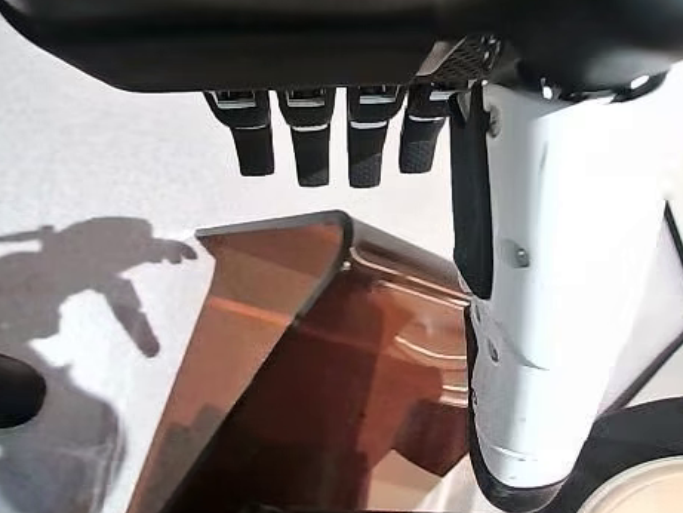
Query: What depth would a depth sensor at the camera report for pixel (113, 129)?
Result: It's about 0.563 m away.
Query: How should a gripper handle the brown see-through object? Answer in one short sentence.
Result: Grip it gently by an edge so its smooth surface doesn't get scratched or slip.
Query: Farther one, pixel (101, 417) or pixel (329, 280)?
Result: Pixel (101, 417).
Query: Give me the depth of the brown box at (297, 372).
Result: 0.337 m.
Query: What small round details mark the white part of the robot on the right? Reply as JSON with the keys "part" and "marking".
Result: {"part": "white robot part", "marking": "small round screws"}
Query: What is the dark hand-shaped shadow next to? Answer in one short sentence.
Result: The shadow is next to the brown see-through object, on its left.
Query: Work out how far the brown box at (297, 372) is from pixel (603, 475).
Result: Around 0.294 m, point to point.
